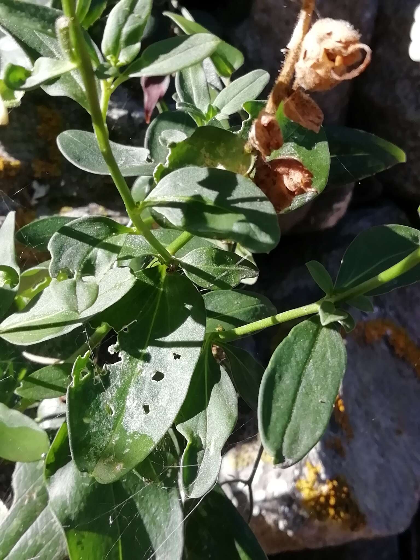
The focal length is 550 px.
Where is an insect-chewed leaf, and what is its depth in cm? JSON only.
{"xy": [137, 376], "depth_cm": 13.2}
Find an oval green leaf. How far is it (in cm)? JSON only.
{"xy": [299, 391], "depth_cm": 13.0}
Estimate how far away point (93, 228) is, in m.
0.126
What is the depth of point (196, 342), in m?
0.130
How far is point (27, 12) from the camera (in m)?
0.112
